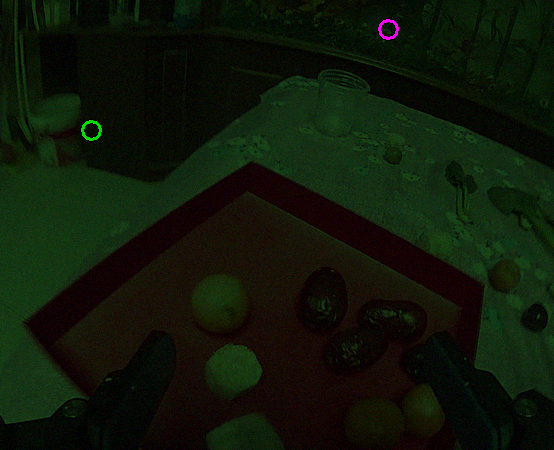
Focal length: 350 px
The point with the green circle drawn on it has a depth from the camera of 151 centimetres.
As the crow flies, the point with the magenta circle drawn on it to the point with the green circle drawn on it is 143 centimetres.
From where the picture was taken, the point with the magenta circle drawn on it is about 117 centimetres away.
